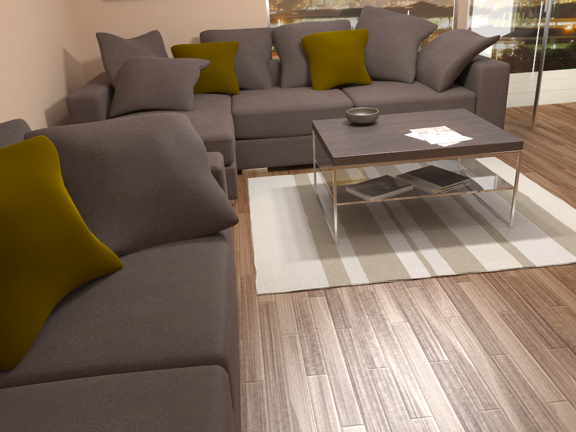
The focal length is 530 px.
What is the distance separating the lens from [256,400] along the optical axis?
2063mm

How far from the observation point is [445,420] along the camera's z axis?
193 cm

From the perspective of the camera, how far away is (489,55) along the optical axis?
5407 mm

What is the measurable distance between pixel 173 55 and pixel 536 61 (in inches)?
134

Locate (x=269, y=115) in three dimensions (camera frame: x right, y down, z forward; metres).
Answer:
(-0.15, -0.81, 4.24)

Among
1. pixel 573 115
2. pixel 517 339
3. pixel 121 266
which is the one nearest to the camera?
pixel 121 266

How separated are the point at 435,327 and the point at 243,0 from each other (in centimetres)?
401

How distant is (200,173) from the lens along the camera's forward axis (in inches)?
86.1

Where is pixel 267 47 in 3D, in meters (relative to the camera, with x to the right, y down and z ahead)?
(-0.20, -1.59, 4.98)

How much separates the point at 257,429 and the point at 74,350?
30.0 inches

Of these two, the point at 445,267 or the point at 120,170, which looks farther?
the point at 445,267

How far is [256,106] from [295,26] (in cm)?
111

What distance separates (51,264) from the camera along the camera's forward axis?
1592mm

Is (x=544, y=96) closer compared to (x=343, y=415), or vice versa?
(x=343, y=415)

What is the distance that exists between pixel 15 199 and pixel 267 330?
130 centimetres

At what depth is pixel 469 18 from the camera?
5.51m

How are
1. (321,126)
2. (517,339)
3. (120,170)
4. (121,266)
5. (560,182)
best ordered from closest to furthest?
(121,266) < (120,170) < (517,339) < (321,126) < (560,182)

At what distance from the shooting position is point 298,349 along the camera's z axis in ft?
7.65

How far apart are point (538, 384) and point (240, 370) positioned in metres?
1.18

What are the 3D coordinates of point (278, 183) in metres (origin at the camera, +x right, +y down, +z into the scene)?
(-0.08, -0.26, 4.22)

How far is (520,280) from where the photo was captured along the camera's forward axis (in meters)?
2.74

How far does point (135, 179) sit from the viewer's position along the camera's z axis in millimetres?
2042

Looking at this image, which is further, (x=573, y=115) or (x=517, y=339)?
(x=573, y=115)
